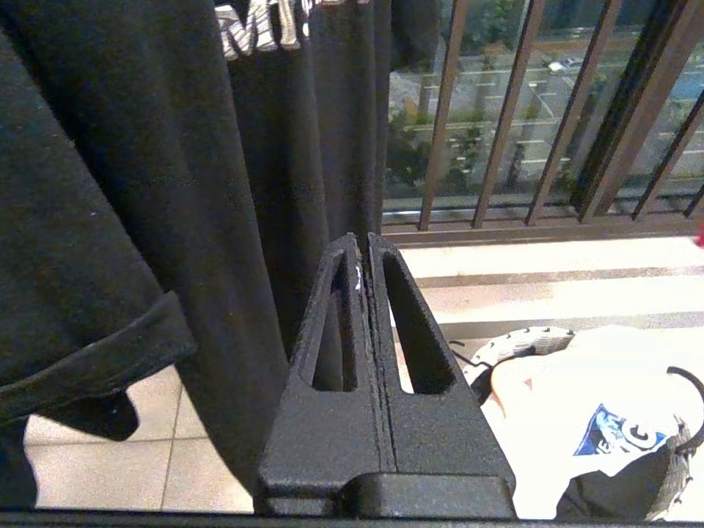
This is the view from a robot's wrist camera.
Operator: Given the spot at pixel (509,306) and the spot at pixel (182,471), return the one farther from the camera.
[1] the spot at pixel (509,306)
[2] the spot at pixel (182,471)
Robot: [1]
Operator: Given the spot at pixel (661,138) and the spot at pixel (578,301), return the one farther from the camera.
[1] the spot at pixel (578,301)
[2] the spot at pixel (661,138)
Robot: [1]
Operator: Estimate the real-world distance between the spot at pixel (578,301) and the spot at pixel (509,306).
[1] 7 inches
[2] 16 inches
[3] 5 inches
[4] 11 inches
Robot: [1]
